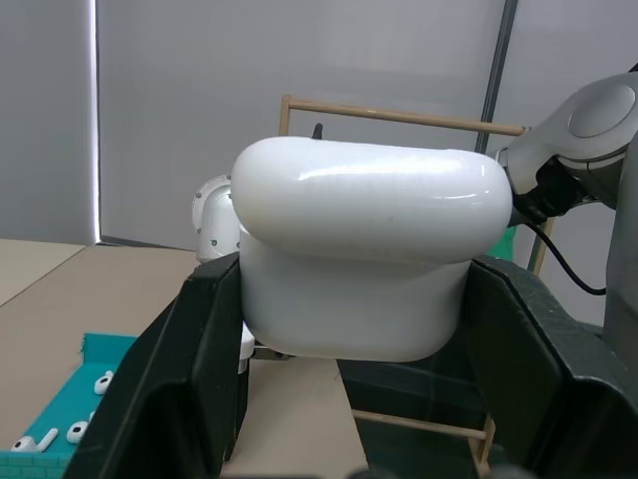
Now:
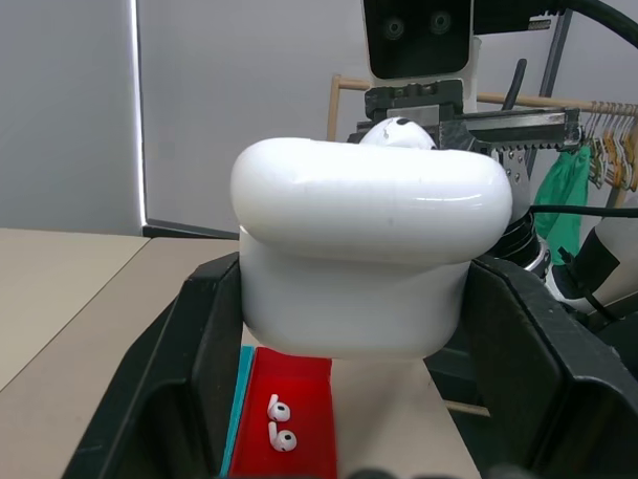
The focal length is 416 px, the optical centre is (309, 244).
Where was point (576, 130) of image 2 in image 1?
moved
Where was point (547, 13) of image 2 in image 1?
moved
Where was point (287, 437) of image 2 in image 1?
hidden
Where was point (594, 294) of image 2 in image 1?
hidden
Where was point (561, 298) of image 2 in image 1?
hidden
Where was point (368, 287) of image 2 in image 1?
moved
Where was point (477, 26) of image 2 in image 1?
moved
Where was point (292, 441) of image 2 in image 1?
hidden
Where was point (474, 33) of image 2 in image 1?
moved
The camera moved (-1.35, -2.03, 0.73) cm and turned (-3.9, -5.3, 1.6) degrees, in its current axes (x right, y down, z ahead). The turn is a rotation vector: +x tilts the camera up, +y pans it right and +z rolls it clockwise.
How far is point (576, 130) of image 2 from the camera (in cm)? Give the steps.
Same point in image 1: it moved, so can't triangulate
Estimated depth ~ 11.8 cm
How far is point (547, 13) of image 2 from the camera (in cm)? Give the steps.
Same point in image 1: it moved, so can't triangulate
Estimated depth ~ 14.8 cm
